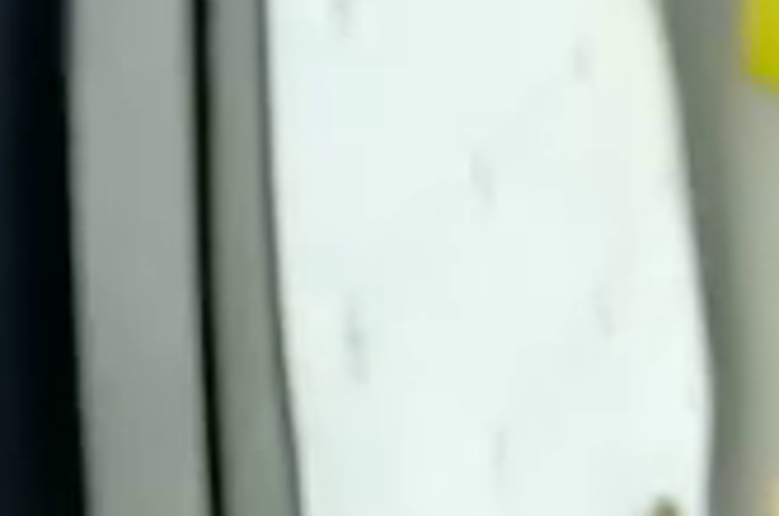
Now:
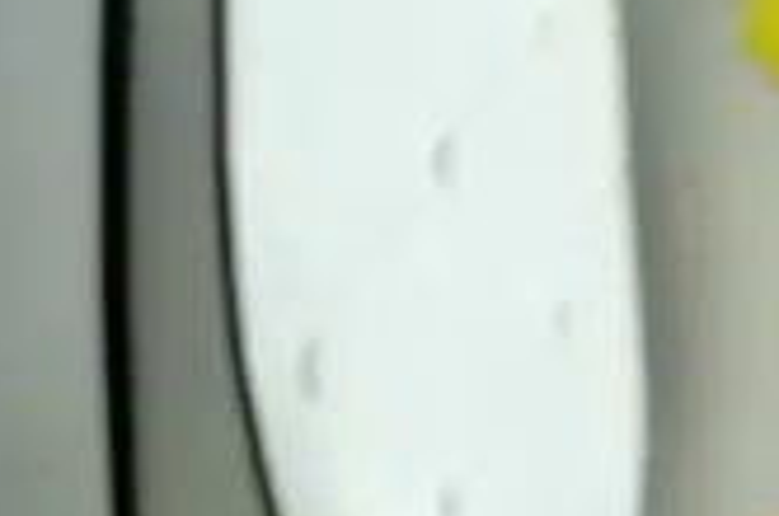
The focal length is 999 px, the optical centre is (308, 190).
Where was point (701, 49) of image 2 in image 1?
[682, 87]
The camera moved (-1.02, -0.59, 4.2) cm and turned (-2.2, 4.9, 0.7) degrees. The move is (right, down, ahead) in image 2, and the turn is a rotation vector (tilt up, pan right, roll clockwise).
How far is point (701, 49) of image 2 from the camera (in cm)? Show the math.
Same point in image 1: (682, 87)
Lens distortion: too large to triangulate
Estimated depth ≈ 19.2 cm
